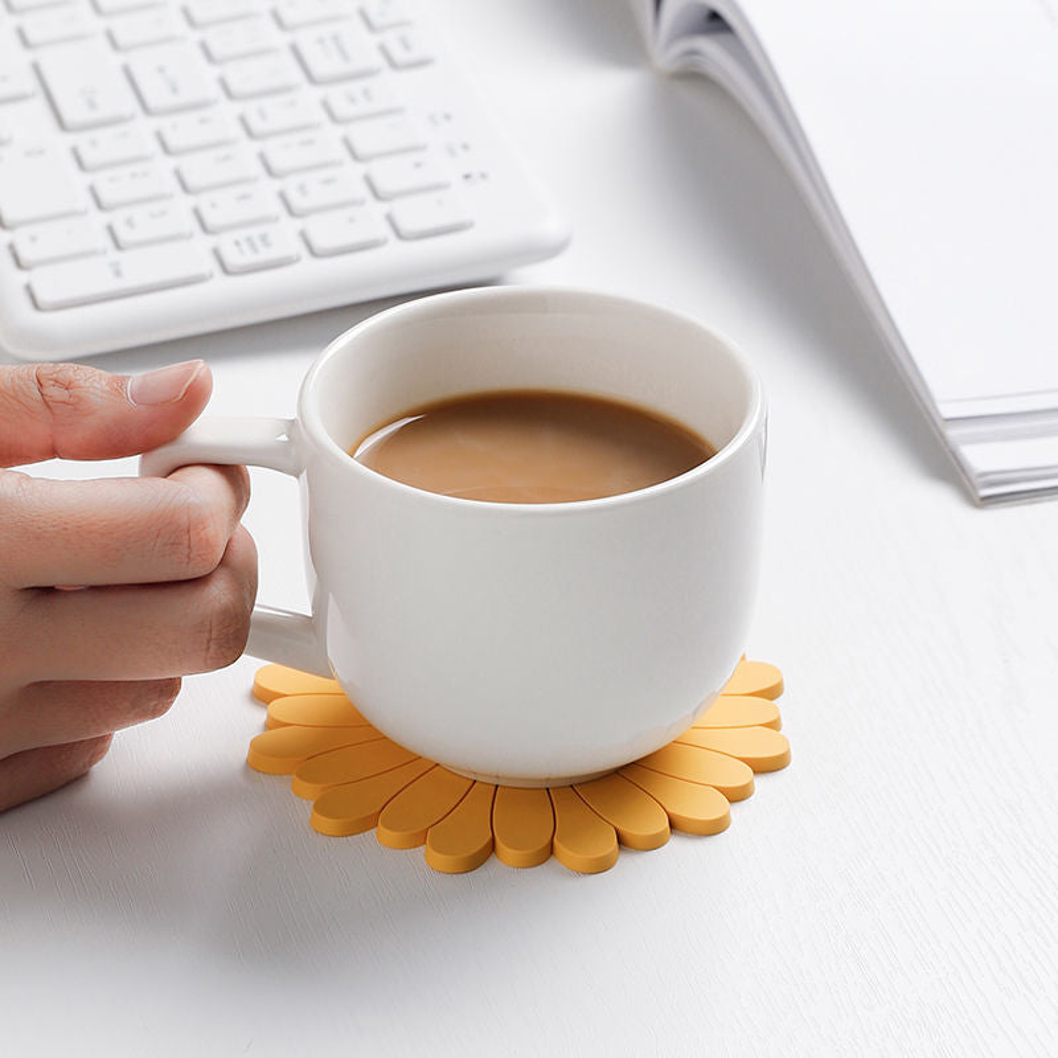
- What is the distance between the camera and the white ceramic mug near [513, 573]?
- 14.8 inches
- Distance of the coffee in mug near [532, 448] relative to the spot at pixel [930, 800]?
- 3.9 inches
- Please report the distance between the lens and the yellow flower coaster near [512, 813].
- 16.2 inches
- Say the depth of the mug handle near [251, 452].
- 15.9 inches
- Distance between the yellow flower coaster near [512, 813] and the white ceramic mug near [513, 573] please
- 2.3 inches
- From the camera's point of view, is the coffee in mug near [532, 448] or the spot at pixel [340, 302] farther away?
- the spot at pixel [340, 302]
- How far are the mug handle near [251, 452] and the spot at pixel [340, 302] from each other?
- 6.1 inches
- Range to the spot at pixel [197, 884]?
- 15.9 inches
